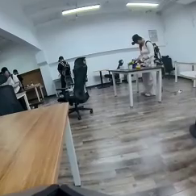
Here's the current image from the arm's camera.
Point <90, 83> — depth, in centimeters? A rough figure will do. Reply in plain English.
Looking through the camera, point <90, 83> is about 549 cm away.
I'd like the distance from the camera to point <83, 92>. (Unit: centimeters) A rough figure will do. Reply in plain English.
Relative to the camera, point <83, 92> sits at a depth of 233 cm.
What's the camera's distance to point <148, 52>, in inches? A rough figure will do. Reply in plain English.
The distance from the camera to point <148, 52> is 118 in.
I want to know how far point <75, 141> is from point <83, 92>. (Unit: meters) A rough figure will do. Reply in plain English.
Taking depth into account, point <75, 141> and point <83, 92> are 1.01 m apart.
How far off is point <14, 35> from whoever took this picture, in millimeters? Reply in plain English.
From the lens, point <14, 35> is about 2344 mm away.
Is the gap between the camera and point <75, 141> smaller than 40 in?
No.
